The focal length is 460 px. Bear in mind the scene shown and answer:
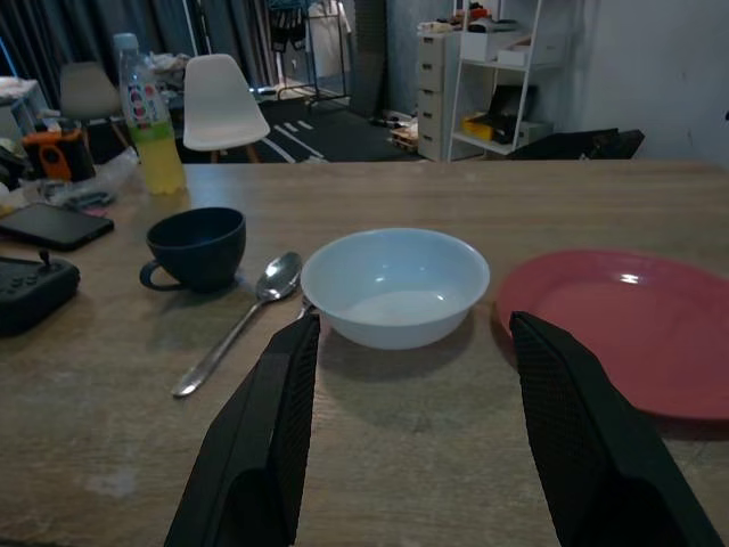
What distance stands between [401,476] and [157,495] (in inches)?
5.61

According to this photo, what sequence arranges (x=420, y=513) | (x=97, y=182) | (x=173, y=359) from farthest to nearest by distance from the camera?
(x=97, y=182), (x=173, y=359), (x=420, y=513)

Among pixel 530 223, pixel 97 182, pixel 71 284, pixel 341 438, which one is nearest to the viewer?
pixel 341 438

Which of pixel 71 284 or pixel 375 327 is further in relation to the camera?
pixel 71 284

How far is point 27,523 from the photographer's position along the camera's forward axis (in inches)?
10.14

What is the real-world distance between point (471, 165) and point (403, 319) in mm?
420

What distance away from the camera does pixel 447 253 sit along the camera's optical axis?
1.301ft

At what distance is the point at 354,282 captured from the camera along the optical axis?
392 mm

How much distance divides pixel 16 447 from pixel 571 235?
1.712 feet

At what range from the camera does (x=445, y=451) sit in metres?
0.277

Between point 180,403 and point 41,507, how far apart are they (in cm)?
9.3

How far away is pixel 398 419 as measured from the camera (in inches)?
11.85

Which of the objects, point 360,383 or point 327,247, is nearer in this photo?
point 360,383

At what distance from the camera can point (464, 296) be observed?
1.226ft

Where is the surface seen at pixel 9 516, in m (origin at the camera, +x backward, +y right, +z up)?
(-0.261, -0.202, -0.139)

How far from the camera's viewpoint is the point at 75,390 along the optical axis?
345 millimetres

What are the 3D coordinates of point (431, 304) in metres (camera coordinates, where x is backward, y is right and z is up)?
(-0.389, 0.054, -0.029)

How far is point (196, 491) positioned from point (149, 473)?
258 mm

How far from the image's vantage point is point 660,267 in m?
0.409

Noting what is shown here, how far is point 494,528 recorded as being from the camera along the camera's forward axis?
9.30 inches

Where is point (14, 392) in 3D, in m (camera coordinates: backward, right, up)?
(-0.347, -0.267, -0.092)

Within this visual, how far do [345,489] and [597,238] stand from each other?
1.256ft

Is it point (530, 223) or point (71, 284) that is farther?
point (530, 223)
